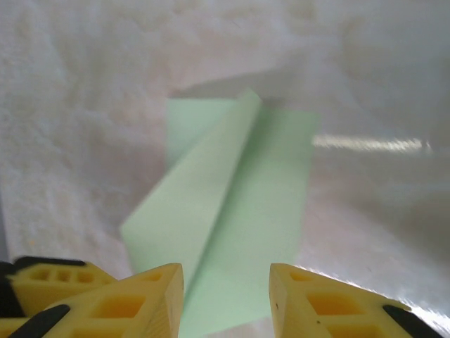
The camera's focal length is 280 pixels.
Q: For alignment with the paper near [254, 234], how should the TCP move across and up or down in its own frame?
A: 15 mm right, then 21 mm down
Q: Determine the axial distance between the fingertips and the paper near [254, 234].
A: 49 mm
